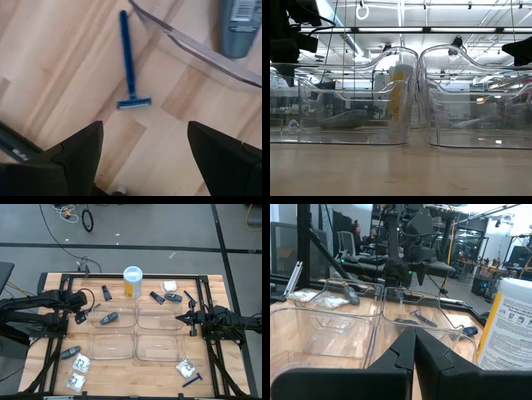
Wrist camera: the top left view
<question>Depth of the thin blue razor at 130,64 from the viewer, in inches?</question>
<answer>Approx. 8.2 in.</answer>
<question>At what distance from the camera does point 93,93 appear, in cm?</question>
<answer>Approx. 22.2 cm.</answer>
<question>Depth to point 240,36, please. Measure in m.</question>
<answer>Approx. 0.174 m.</answer>
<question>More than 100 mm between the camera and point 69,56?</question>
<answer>Yes.</answer>
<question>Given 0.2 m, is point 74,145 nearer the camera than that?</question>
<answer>Yes.</answer>
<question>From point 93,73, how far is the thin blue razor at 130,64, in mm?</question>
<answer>Approx. 48 mm.</answer>
